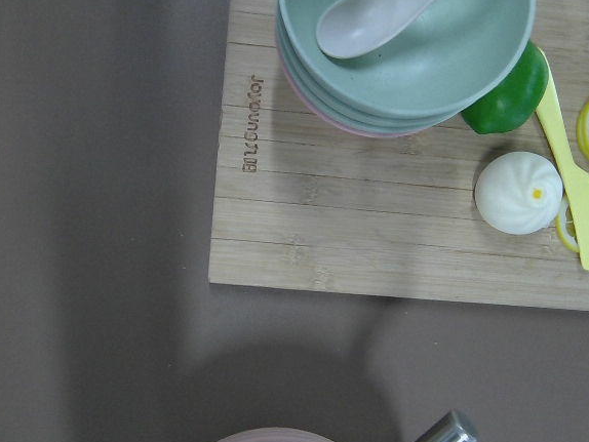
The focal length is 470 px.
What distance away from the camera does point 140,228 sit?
36.0 centimetres

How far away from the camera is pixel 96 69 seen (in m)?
0.352

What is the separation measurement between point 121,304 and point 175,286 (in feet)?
0.143

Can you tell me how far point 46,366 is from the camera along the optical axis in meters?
0.361

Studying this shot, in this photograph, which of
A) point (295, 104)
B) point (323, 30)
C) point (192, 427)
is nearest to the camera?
point (323, 30)

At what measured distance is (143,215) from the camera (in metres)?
0.360

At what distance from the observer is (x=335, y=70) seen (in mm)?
287

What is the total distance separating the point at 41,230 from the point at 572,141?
1.346 feet

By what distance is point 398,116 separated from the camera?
0.244 metres

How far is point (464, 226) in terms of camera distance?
363 millimetres

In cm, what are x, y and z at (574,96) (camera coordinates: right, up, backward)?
(21.4, 9.5, -36.7)

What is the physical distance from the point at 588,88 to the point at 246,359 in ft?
1.106

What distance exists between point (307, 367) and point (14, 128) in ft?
0.944

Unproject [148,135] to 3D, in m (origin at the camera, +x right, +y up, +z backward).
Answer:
(-0.111, 0.065, -0.357)

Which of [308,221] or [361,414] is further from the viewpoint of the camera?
[361,414]

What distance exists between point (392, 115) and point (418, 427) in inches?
10.48

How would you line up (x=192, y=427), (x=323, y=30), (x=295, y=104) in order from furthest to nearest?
(x=192, y=427)
(x=295, y=104)
(x=323, y=30)

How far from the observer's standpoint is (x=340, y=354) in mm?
377

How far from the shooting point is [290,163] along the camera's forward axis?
35.0 centimetres

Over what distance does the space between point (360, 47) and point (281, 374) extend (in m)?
0.248

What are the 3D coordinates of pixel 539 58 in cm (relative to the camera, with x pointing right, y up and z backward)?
(16.2, 10.7, -31.5)

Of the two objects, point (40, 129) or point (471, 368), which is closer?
point (40, 129)
